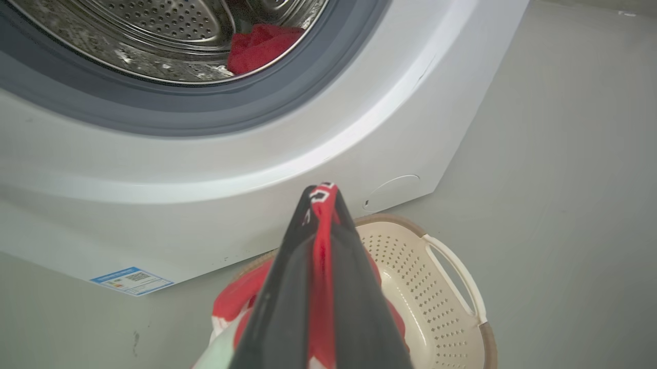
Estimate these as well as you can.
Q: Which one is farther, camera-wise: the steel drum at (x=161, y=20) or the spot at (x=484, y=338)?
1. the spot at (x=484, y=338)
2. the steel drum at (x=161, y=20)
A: 2. the steel drum at (x=161, y=20)
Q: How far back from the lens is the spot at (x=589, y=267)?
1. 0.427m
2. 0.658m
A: 1. 0.427m
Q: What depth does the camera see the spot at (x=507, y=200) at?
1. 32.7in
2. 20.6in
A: 2. 20.6in
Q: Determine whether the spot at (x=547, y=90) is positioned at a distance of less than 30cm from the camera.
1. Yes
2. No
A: 2. No
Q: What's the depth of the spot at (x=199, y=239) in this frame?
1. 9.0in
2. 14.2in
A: 2. 14.2in
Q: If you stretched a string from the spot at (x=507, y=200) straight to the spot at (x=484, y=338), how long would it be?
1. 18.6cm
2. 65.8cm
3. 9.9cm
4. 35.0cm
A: 4. 35.0cm
